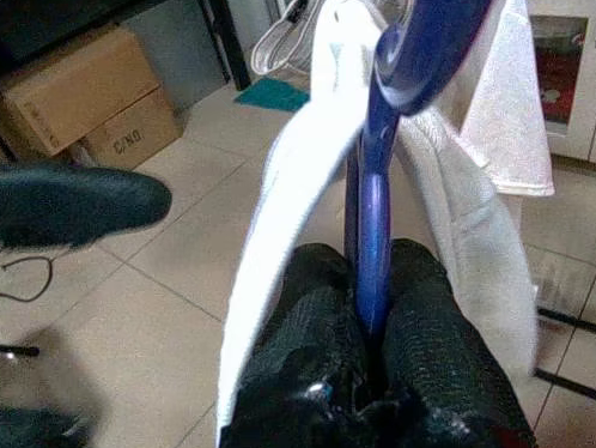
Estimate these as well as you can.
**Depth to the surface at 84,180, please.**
5.7 inches

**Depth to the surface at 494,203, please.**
4.8 inches

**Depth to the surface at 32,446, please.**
4.0 inches

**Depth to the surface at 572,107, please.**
43.7 inches

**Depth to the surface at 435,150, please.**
4.2 inches

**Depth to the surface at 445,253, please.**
4.1 inches

